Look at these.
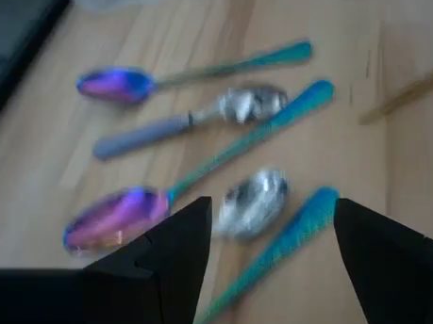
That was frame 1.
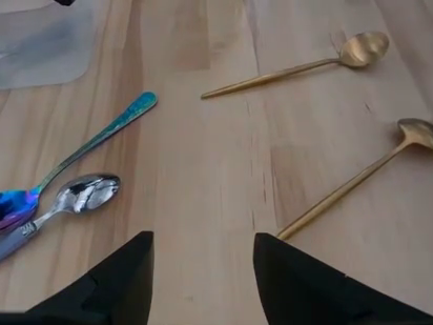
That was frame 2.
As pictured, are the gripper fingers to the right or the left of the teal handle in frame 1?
left

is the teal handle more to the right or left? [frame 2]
left

